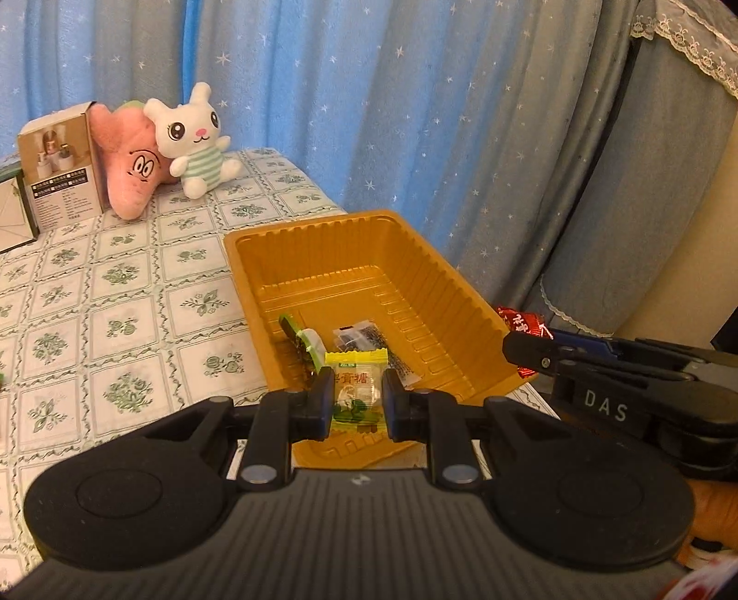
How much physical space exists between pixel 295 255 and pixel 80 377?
0.279m

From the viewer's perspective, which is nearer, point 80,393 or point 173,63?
point 80,393

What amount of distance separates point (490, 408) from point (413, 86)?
845 mm

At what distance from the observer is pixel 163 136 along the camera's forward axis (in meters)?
0.437

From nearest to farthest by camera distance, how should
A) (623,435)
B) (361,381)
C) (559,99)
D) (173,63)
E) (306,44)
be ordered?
(623,435) → (361,381) → (173,63) → (306,44) → (559,99)

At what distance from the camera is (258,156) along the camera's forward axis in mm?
688

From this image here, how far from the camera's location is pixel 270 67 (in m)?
0.615

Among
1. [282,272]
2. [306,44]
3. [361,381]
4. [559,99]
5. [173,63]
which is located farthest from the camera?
[559,99]

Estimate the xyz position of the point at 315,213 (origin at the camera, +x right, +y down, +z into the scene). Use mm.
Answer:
(-68, -119, 516)

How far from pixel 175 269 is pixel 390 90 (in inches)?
26.01

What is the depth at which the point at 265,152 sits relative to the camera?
708 millimetres

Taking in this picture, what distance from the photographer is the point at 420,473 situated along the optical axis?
6.0 cm

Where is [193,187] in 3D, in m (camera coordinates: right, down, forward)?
(-0.266, -0.166, 0.488)

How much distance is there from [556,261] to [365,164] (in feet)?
2.540

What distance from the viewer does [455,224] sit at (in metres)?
1.158

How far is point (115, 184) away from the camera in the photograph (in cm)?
42.7

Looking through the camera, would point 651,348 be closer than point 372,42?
Yes

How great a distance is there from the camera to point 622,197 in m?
0.768

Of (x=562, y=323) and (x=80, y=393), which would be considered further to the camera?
(x=562, y=323)

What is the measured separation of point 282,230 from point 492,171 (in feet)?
2.860

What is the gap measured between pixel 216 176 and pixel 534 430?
0.580 m

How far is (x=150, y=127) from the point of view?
0.447 m

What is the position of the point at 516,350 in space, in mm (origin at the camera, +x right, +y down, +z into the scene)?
(83, 31, 168)
